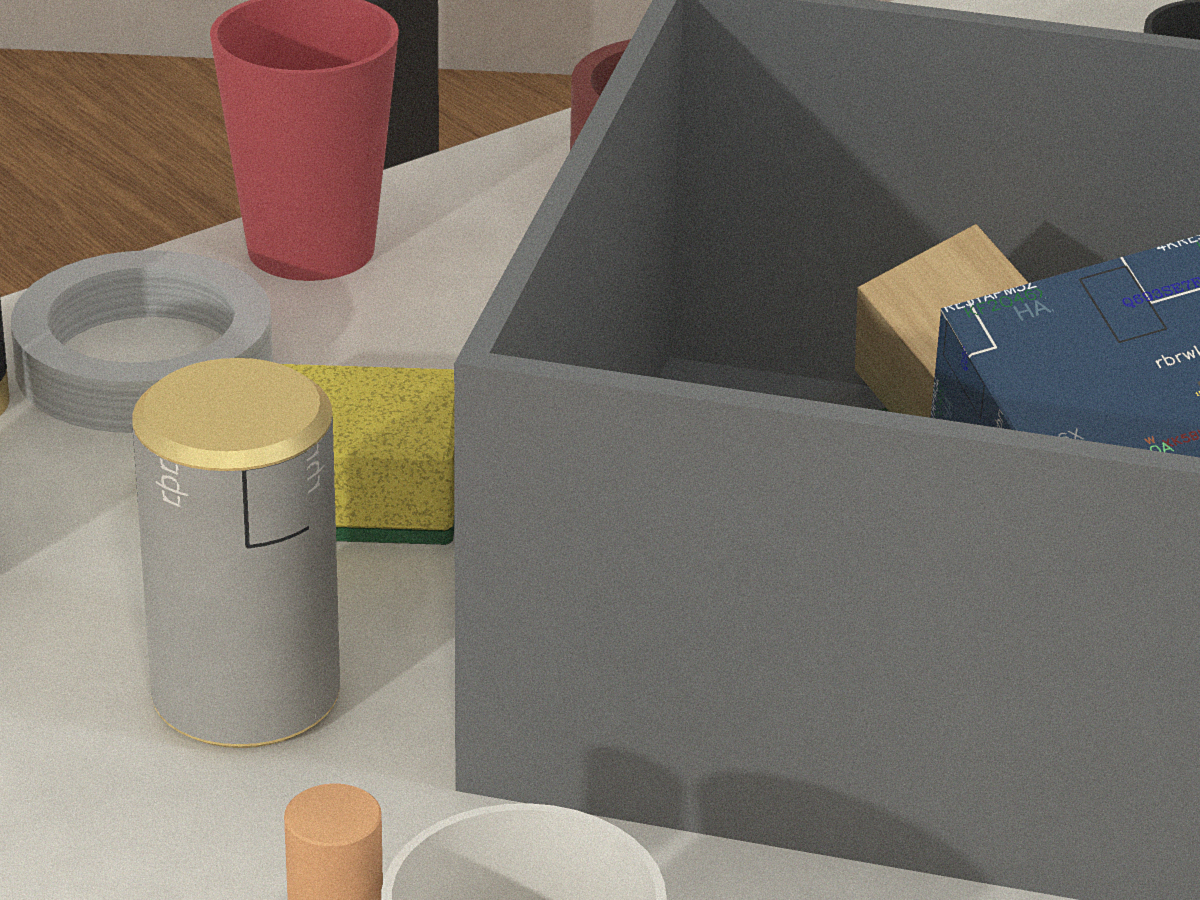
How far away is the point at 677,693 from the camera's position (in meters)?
1.013

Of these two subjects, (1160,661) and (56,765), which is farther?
(56,765)

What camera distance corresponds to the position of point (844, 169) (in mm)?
1227

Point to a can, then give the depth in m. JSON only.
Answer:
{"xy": [238, 550], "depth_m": 1.025}

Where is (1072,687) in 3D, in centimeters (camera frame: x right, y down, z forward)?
(14.8, 7.4, 97.5)

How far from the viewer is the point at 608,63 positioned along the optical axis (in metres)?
1.428

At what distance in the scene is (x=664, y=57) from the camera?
1185mm

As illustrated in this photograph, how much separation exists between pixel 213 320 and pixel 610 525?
37.0 centimetres

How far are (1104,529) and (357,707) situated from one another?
291mm

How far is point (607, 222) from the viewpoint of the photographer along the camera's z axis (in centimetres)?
112.4

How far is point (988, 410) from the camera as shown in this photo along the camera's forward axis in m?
1.016

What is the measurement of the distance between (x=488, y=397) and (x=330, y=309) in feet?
1.204

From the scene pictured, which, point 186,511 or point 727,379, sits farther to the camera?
point 727,379

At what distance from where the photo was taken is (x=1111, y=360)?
101.6cm

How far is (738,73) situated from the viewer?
3.990 feet

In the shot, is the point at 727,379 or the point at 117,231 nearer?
the point at 727,379

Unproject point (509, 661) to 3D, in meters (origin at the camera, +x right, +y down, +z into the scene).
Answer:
(-0.030, 0.069, 1.023)

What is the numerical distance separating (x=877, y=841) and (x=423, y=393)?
27.5 cm
